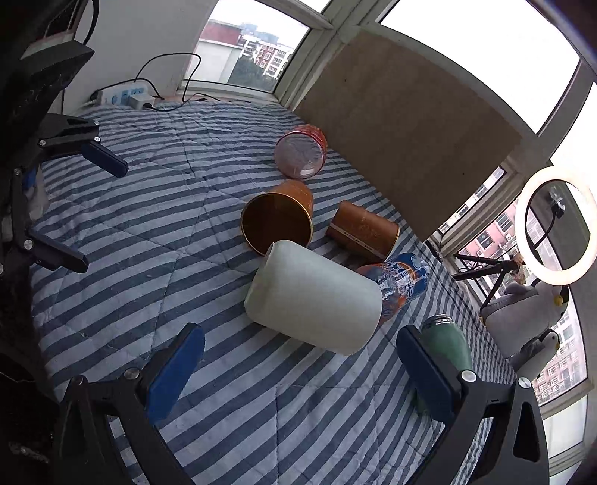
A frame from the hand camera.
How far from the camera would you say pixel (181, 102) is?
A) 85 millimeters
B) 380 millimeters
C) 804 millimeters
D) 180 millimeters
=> B
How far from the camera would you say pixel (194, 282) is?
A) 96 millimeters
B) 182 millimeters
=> B
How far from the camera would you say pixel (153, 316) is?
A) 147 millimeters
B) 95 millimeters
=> A
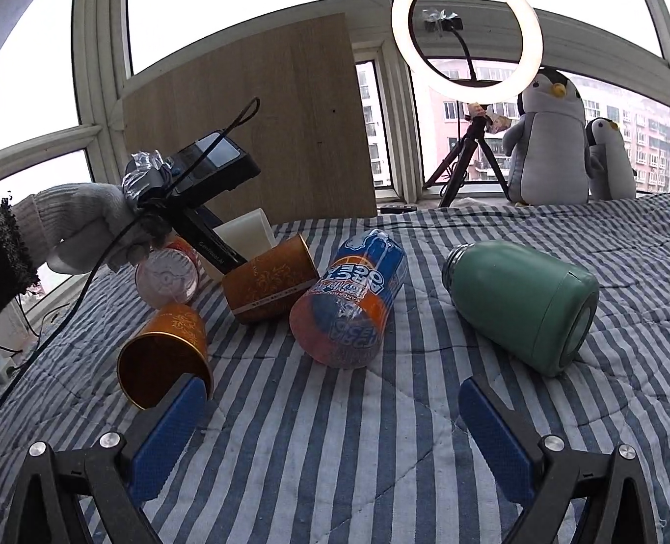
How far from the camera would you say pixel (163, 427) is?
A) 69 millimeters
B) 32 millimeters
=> A
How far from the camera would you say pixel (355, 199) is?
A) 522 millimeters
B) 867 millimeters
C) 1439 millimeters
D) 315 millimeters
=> A
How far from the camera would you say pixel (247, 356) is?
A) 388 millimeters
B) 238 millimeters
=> B
